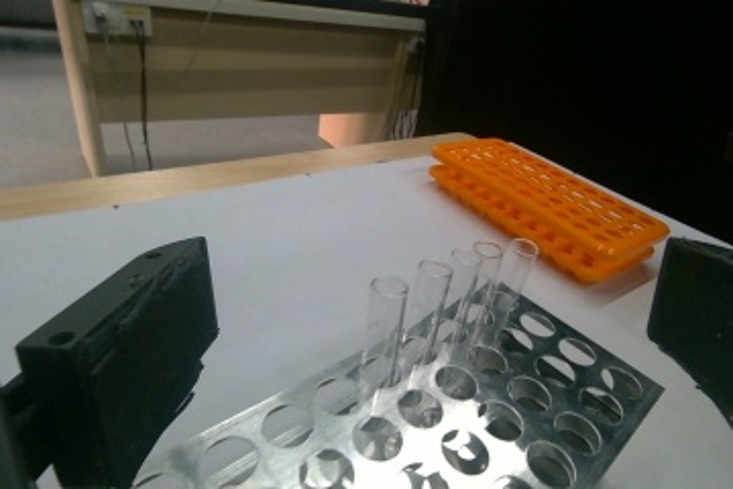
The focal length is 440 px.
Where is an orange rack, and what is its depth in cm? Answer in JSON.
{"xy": [595, 235], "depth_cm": 40.3}
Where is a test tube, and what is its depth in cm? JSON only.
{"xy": [385, 310], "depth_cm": 17.8}
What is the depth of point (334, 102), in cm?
185.9
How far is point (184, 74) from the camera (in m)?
1.467
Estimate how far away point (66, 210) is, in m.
0.408
